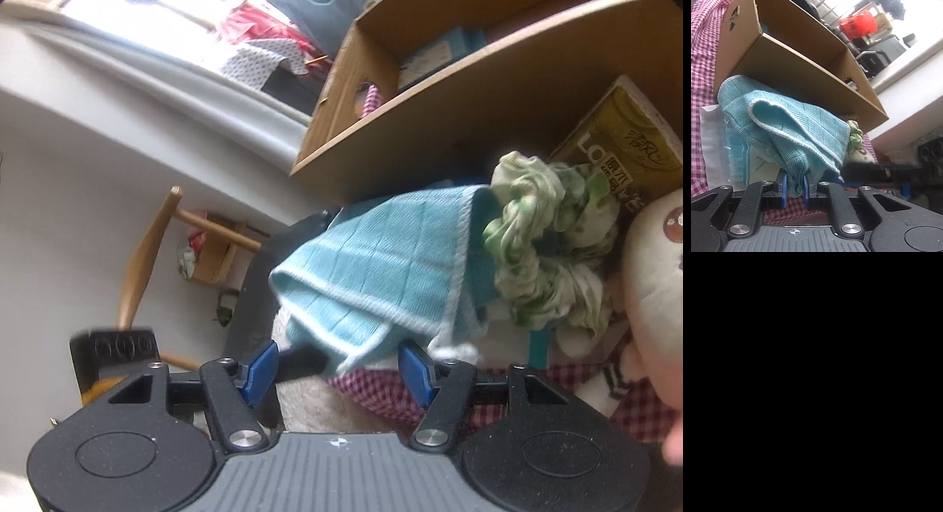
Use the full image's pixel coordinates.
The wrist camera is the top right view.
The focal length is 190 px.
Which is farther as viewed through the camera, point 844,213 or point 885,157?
point 885,157

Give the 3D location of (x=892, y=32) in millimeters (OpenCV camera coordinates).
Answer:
(916, -1105, 1925)

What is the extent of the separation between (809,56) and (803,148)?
1.522 ft

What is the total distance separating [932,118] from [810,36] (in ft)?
3.622

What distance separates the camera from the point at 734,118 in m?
0.140

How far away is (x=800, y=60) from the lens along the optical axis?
0.691 ft

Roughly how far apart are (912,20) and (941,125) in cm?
129.3

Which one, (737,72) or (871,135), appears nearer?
(737,72)

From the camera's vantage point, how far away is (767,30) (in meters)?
0.420

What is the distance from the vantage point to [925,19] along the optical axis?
1.600 m

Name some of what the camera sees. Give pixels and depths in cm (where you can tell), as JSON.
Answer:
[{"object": "cardboard box", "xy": [795, 47]}, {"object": "teal waffle cloth", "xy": [785, 125], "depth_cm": 14.6}]

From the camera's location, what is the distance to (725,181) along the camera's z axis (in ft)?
0.580

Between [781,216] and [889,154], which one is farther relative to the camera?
[889,154]

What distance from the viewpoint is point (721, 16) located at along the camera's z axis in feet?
1.093

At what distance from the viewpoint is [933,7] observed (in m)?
1.542

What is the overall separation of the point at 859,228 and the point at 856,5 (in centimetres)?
212.1

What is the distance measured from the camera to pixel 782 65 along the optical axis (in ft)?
0.686

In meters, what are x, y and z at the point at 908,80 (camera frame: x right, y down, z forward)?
(0.616, -0.303, 1.136)
